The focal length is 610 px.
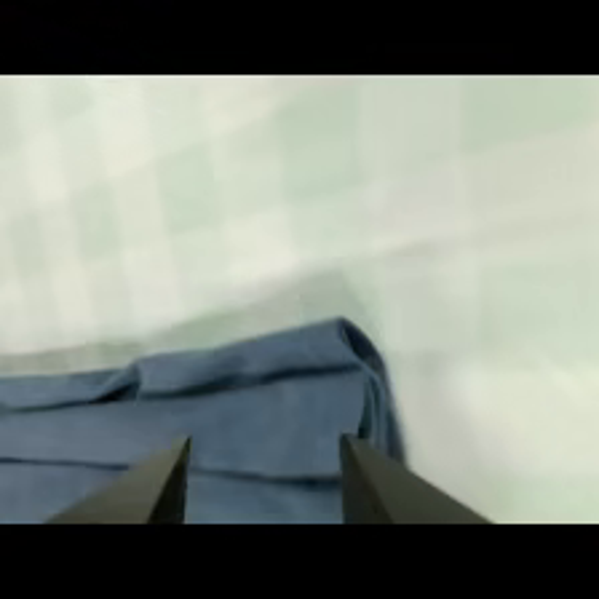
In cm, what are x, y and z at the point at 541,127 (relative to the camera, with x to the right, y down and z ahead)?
(8.8, -6.4, 19.3)

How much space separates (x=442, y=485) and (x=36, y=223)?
0.948 feet

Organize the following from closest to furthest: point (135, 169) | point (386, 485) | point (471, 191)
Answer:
point (386, 485) < point (471, 191) < point (135, 169)

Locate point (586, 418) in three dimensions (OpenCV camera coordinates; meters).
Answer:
(0.110, 0.029, 0.207)

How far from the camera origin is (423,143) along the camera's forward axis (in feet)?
0.713

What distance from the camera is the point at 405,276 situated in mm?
237

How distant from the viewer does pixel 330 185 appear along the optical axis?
0.247 meters

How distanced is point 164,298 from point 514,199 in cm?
18.6

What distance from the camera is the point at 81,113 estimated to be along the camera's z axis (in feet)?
1.098

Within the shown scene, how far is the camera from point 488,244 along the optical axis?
213 mm

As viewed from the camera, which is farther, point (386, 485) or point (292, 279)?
point (292, 279)

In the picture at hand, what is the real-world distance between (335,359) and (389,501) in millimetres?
113

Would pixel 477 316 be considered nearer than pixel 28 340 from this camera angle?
Yes

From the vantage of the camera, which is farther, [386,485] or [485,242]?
[485,242]

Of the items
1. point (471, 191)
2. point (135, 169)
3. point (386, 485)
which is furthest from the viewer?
point (135, 169)

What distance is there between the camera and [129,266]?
1.116 feet

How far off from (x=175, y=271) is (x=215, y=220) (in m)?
0.041

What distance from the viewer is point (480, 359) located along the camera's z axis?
0.742 ft

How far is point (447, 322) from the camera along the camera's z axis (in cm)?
23.0

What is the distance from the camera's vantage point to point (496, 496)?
9.29 inches

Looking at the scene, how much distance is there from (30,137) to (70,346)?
0.130m

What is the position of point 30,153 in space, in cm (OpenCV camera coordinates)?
(-14.0, -10.9, 37.5)
